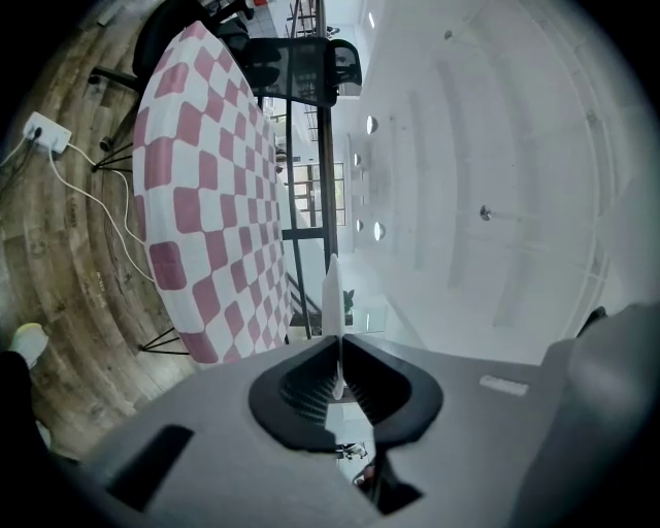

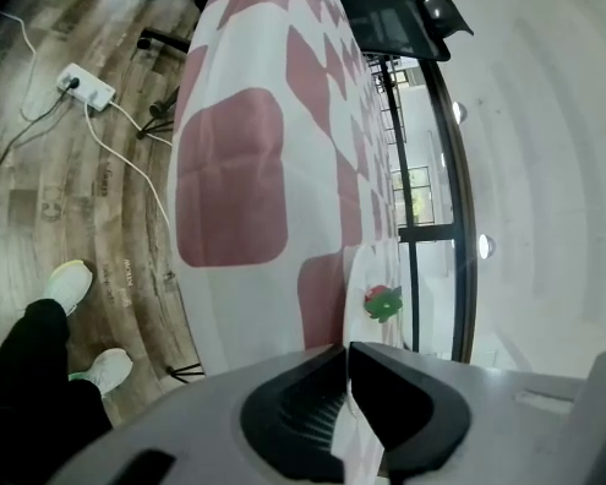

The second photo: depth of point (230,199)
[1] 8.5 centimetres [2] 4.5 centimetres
1

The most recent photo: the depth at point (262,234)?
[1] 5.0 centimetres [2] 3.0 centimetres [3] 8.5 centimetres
3

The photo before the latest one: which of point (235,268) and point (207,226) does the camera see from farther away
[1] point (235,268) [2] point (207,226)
1

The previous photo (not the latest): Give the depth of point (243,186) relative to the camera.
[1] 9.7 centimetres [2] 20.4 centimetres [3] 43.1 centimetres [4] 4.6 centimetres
3

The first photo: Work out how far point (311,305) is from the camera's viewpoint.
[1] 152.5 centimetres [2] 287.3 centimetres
2

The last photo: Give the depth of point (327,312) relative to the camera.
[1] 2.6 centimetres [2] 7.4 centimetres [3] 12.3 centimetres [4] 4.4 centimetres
3

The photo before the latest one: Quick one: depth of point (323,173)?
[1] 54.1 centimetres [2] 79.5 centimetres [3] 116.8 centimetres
2

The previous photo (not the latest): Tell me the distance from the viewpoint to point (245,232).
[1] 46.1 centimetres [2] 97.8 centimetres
1

